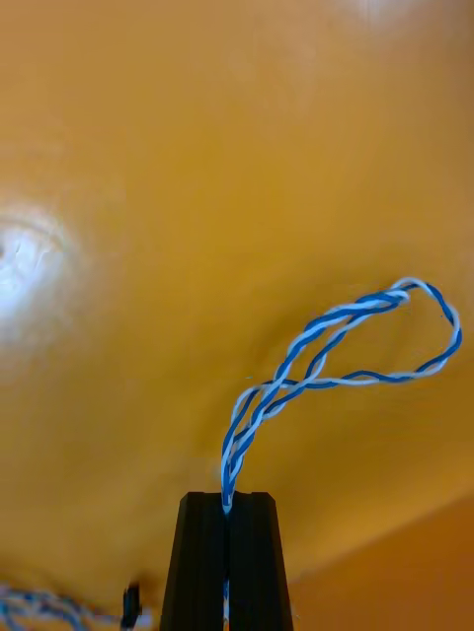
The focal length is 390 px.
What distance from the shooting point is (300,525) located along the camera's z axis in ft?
0.42

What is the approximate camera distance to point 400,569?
122 millimetres

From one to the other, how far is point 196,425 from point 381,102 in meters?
0.10

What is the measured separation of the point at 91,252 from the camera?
0.317ft

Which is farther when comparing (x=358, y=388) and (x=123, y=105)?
(x=358, y=388)

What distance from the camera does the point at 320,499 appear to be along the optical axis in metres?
0.12

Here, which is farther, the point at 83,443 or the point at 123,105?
the point at 83,443

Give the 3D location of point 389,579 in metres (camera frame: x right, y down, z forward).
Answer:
(0.051, 0.083, 0.121)

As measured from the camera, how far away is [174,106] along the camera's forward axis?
85mm

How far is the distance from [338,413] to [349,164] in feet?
0.22

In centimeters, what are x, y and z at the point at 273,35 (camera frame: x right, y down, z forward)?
(0.9, -5.8, 8.0)

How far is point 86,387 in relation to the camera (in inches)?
4.35

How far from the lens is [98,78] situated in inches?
3.28

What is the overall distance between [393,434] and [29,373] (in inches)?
4.22

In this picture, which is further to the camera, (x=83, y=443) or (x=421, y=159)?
(x=83, y=443)

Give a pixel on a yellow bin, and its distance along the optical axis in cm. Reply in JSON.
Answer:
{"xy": [197, 198], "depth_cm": 9.2}

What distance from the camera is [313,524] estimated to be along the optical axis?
0.13 meters

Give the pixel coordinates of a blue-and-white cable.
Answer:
(337, 345)
